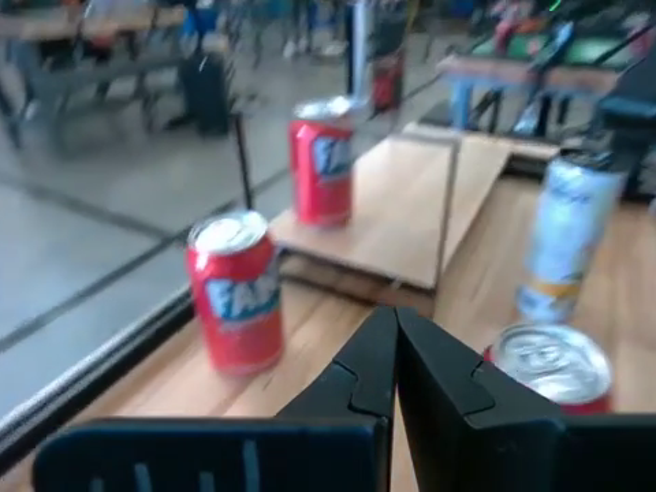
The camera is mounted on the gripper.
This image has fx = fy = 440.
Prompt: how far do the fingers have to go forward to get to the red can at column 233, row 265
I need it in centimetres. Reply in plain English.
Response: Roughly 18.1 cm.

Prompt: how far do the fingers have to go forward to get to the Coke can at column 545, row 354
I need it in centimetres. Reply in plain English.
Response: Roughly 9.0 cm.

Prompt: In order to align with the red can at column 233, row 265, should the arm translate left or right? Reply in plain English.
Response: The red can at column 233, row 265? left.

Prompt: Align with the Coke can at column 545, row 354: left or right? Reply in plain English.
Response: Hmm, right.

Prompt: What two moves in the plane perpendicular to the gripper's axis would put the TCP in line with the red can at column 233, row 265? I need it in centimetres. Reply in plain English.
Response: The alignment correction needed for the red can at column 233, row 265 in the gripper frame is 9.4 cm to the left and 5.7 cm down.

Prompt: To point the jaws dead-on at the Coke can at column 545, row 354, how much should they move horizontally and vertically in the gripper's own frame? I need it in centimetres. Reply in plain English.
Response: Shift 8.3 cm to the right and 6.7 cm down.

